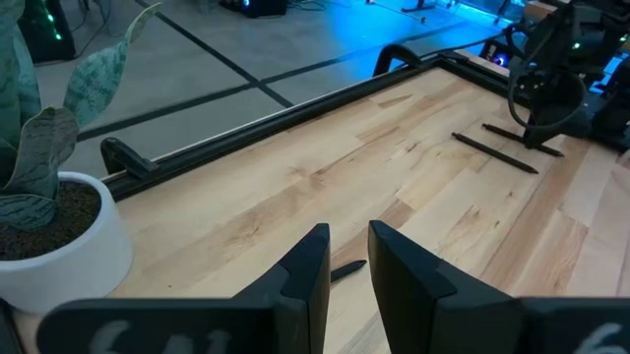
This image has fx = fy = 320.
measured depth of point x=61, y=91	1.9 metres
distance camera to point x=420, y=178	0.5 metres
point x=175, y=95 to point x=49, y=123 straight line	2.1 metres
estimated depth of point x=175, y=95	2.0 metres
